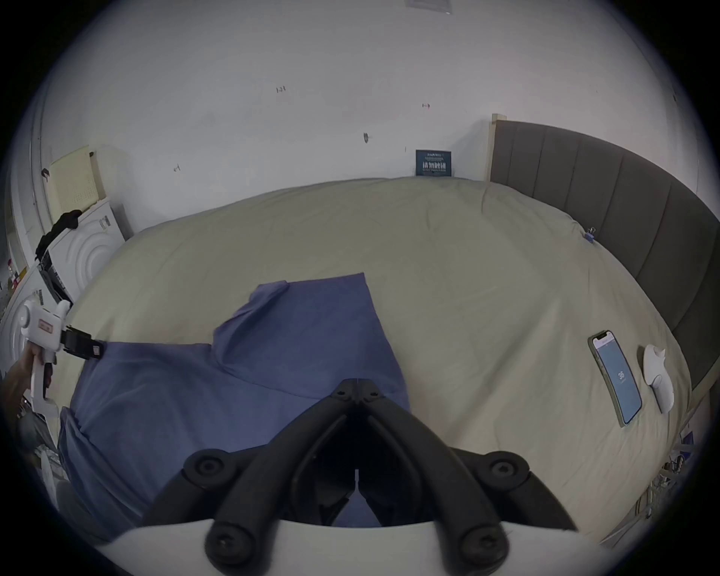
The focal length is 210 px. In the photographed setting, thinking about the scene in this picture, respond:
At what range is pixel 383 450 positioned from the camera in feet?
0.222

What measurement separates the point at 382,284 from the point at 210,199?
1.075m

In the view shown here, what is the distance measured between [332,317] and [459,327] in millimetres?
145

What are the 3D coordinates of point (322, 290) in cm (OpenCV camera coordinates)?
(-4.7, 0.2, 26.1)

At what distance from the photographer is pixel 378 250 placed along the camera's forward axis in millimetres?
352

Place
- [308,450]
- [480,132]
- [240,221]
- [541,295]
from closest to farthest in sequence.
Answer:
[308,450]
[541,295]
[240,221]
[480,132]

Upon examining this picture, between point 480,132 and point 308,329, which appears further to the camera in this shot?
point 480,132

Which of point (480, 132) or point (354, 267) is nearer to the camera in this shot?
point (354, 267)

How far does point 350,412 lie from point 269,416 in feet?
0.428

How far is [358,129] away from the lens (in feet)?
2.429

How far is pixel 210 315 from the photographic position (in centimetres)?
26.3

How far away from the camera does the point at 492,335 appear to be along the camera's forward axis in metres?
0.210

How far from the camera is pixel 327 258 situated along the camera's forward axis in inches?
13.61

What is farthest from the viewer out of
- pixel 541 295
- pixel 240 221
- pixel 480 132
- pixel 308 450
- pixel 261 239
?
pixel 480 132

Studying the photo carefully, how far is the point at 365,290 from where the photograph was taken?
265 mm

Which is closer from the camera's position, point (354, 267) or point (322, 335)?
point (322, 335)

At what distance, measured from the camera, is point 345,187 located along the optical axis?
2.281 feet

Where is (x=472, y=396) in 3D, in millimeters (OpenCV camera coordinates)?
(105, 101, 164)

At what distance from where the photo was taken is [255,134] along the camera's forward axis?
0.701 metres

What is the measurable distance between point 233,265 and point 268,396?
28.0 centimetres

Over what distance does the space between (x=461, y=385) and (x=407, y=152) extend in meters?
0.950

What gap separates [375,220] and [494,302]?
29.8 centimetres

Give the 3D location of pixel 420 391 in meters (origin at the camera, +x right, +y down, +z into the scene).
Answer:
(0.055, 0.095, 0.176)
